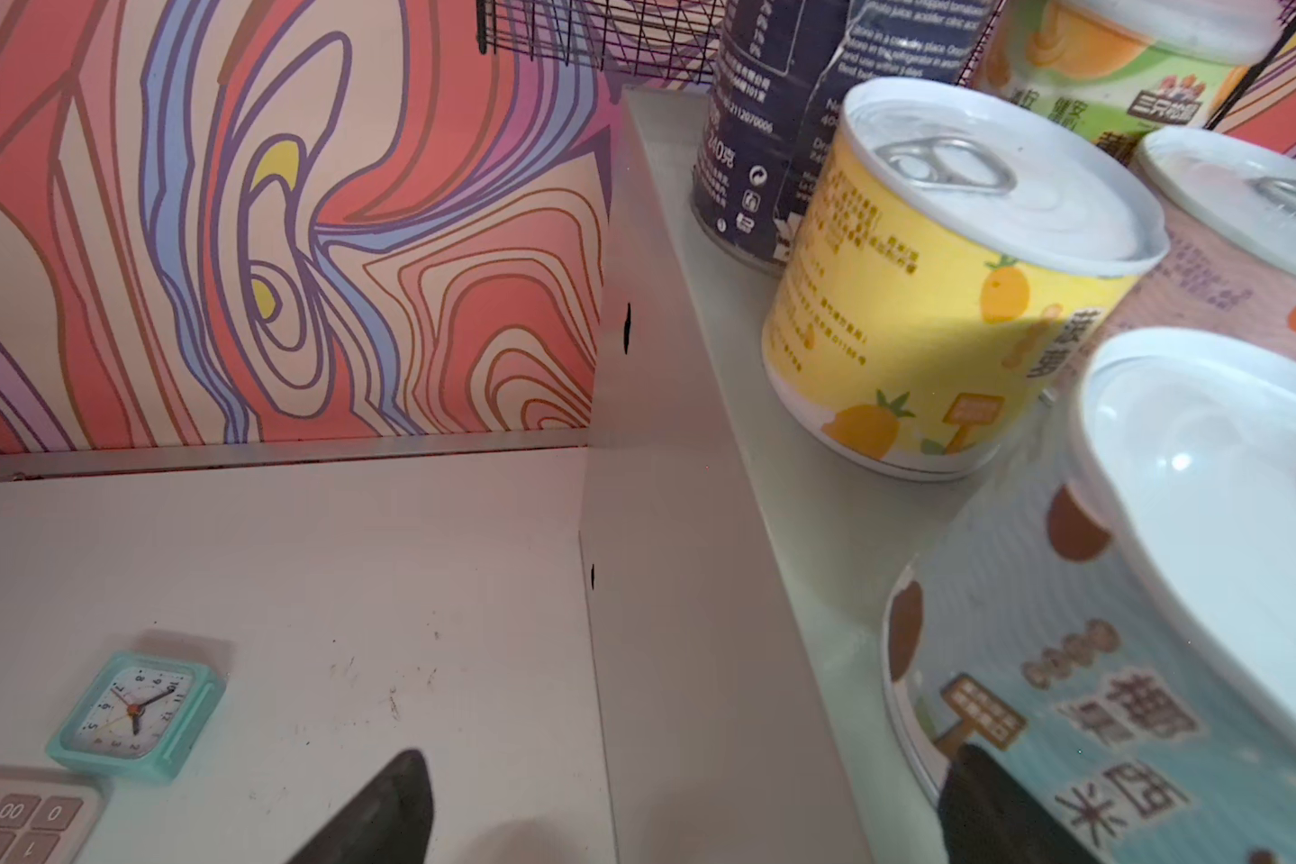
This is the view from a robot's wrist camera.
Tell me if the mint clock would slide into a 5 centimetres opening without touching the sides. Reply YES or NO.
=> NO
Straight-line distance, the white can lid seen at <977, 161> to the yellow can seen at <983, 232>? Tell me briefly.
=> roughly 3.5 centimetres
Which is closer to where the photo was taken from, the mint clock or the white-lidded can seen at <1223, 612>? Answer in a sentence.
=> The white-lidded can sits closer.
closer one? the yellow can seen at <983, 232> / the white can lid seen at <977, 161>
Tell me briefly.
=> Closer: the yellow can
